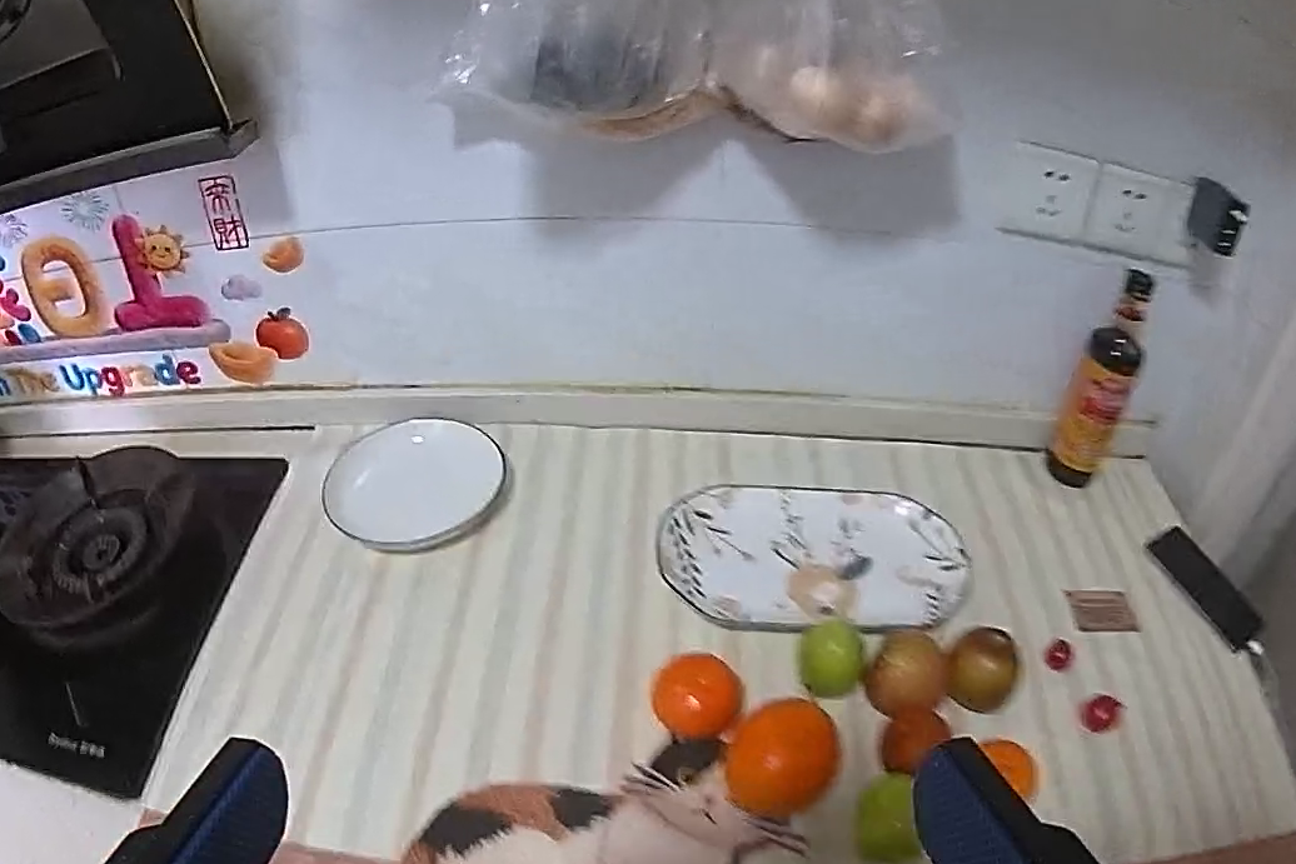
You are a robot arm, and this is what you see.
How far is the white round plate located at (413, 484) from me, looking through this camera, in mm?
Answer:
Approximately 733 millimeters.
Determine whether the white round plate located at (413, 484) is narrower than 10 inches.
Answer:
Yes
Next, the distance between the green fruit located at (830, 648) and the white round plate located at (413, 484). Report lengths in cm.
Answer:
Roughly 42.0 centimeters.
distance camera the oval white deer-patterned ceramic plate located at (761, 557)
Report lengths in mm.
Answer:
It's about 654 millimeters away.
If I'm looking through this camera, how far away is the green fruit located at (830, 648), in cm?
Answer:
Estimated at 53.7 centimeters.
